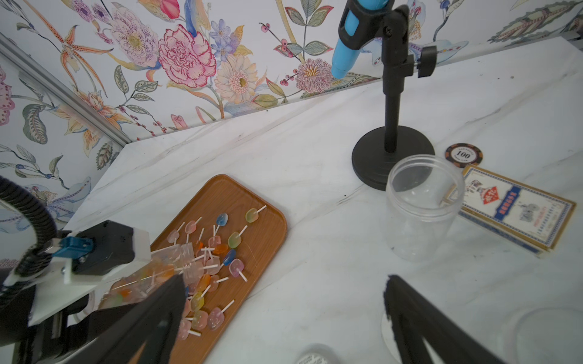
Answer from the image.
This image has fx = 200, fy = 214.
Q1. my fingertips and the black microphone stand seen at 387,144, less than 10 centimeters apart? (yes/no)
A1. No

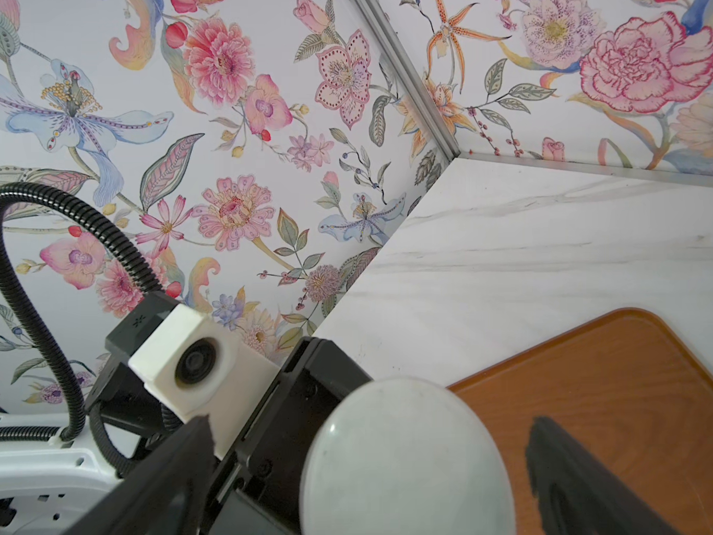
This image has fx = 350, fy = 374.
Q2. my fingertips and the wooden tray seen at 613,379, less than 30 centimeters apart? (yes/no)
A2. No

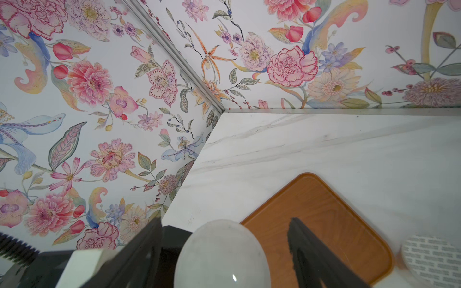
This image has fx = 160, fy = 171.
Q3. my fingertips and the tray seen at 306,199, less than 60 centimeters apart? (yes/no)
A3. Yes

